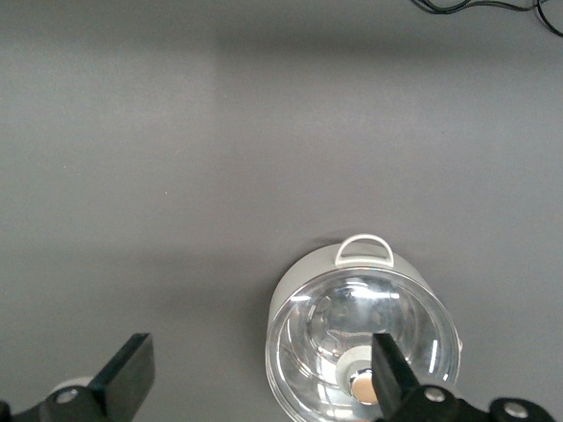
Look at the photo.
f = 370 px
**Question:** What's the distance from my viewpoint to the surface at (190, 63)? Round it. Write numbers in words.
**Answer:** fifty-four centimetres

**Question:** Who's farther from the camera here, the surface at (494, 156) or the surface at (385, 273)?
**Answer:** the surface at (494, 156)

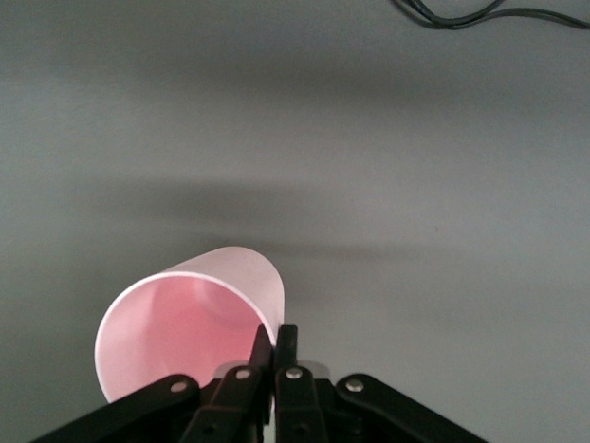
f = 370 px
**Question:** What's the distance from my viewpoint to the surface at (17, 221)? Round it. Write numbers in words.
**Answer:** thirty-three centimetres

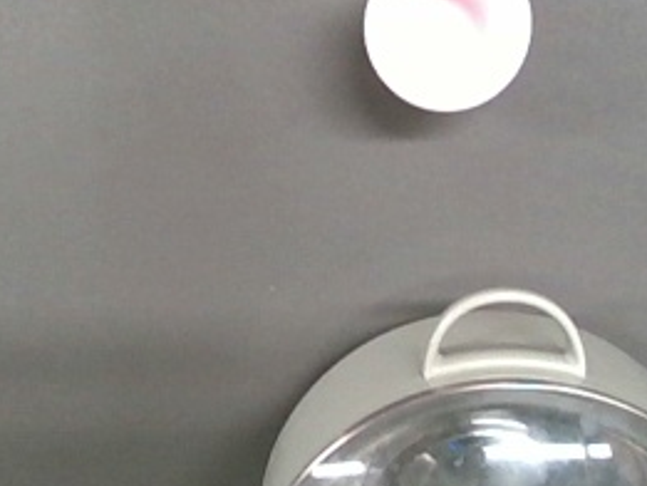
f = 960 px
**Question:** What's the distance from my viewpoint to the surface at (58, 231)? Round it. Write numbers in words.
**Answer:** fifty-five centimetres

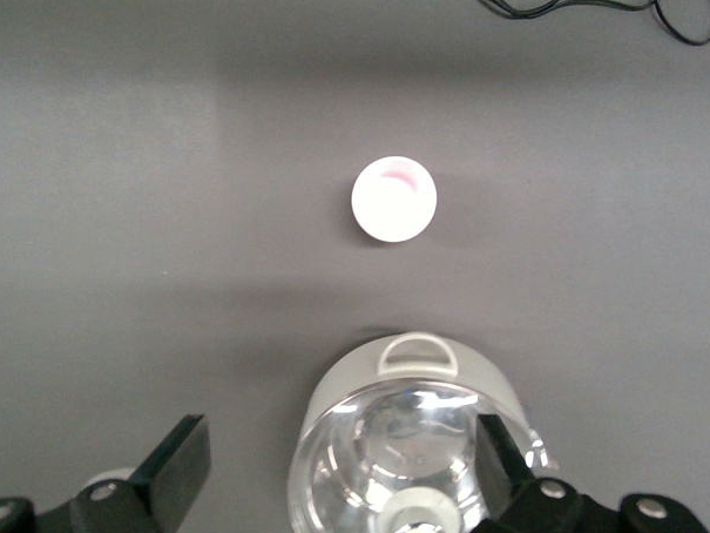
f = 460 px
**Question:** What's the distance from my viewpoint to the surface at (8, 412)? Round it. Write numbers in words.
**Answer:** fifty-eight centimetres

